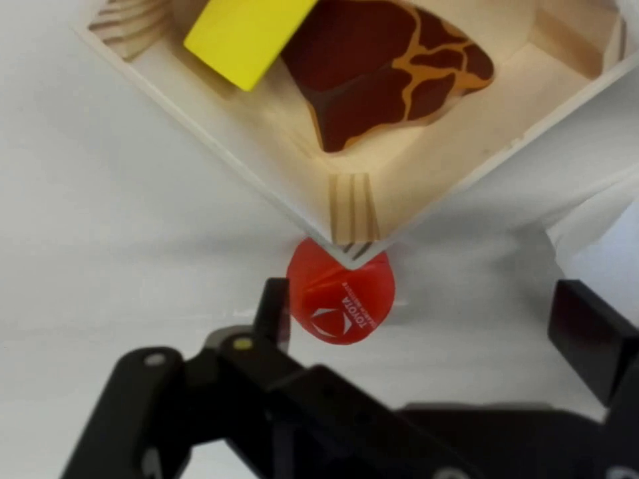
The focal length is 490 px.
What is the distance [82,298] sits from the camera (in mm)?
292

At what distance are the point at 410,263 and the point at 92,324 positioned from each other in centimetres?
19.8

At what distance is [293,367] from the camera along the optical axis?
0.345 feet

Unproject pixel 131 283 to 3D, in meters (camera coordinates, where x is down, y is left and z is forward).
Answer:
(0.025, 0.109, 0.285)

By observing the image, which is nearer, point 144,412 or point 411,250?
point 144,412

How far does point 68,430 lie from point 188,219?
0.716 feet

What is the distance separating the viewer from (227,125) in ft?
0.612

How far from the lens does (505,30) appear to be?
206 mm

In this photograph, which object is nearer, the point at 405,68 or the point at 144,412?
the point at 144,412

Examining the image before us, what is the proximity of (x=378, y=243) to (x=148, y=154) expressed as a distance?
0.122 meters

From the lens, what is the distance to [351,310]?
234 mm

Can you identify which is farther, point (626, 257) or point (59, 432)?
point (59, 432)

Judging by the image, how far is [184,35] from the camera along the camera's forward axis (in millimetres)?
199

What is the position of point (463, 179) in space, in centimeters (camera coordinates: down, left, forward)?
(-2.2, -5.4, 18.3)

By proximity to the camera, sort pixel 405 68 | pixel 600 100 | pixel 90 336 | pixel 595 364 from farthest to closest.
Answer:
1. pixel 90 336
2. pixel 600 100
3. pixel 405 68
4. pixel 595 364

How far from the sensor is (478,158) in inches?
7.24

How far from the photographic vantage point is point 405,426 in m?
0.079

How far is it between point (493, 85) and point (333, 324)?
13.1 centimetres

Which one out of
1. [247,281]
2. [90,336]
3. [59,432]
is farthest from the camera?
[59,432]

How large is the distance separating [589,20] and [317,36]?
0.100 m

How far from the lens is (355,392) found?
91mm

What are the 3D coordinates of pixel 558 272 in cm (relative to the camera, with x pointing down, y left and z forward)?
(1.9, -14.1, 28.6)

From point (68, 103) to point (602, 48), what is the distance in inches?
8.54
